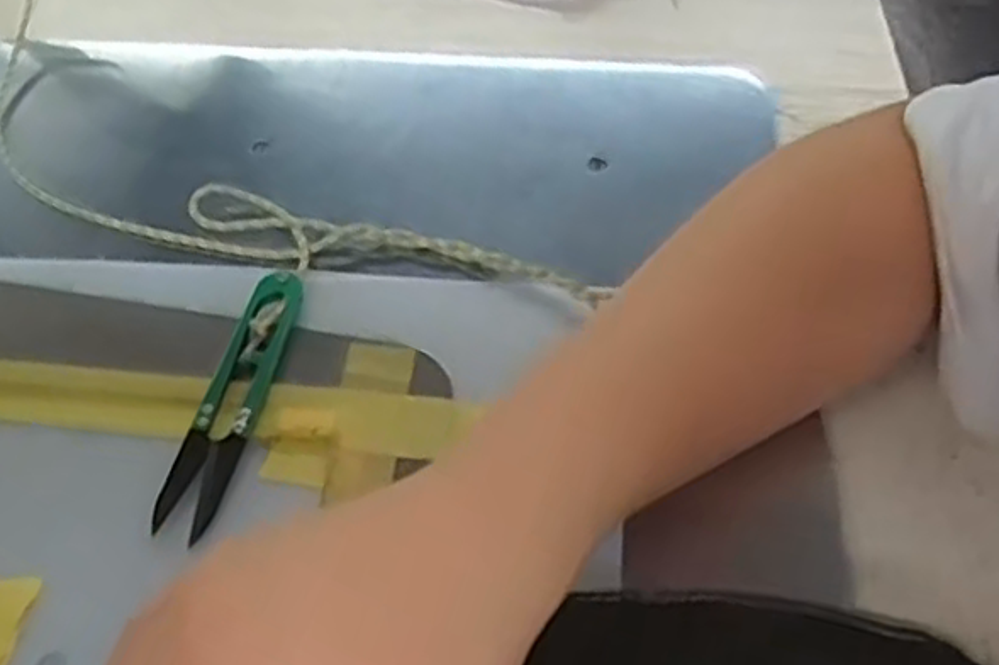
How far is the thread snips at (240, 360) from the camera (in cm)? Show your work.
Edges: (277, 271), (156, 534)
True size ≈ 10.2 cm
Size in the image = √((277 − 156)² + (534 − 271)²) = 289 px
Focal length ≈ 1040 px
Depth = focal length × true size / size in the image = 1040 × 10.2 / 289 = 36.7 cm
